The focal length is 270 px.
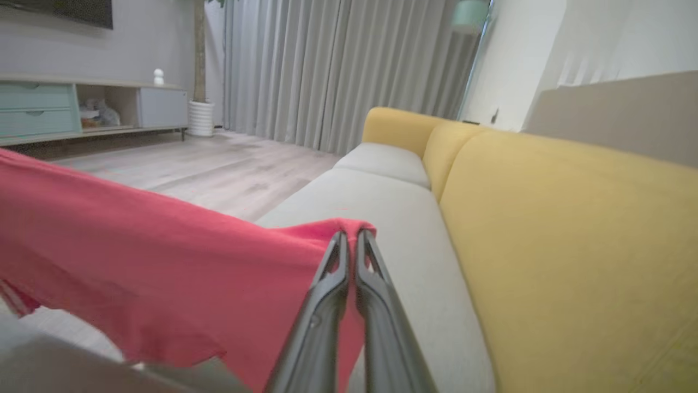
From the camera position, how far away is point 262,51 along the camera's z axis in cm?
316.7

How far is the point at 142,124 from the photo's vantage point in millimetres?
2128

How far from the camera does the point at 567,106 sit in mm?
978

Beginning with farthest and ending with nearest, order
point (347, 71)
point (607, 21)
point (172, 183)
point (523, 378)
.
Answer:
point (347, 71), point (172, 183), point (607, 21), point (523, 378)

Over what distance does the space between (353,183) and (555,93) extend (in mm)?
925

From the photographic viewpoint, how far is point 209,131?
292.2 cm

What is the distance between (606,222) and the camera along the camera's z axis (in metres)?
0.327

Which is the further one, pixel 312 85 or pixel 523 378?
pixel 312 85

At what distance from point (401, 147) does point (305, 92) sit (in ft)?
5.177

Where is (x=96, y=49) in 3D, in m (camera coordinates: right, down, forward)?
(-1.908, -1.271, 1.914)

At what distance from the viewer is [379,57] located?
293.5 cm

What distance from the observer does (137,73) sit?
7.491ft

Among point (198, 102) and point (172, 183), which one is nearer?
point (172, 183)

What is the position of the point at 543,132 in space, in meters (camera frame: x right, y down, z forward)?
(0.815, -0.358, 1.105)

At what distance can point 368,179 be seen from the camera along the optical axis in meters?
1.153

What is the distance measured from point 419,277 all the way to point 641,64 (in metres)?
1.218

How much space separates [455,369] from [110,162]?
2.326 metres

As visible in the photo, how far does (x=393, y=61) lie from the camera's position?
9.587ft

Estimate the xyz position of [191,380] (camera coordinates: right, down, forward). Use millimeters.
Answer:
(-188, 192, 311)

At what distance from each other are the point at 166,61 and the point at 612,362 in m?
3.490

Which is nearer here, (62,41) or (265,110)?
(62,41)

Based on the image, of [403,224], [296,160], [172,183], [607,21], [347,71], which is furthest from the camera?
[347,71]

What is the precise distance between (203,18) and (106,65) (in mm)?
1056
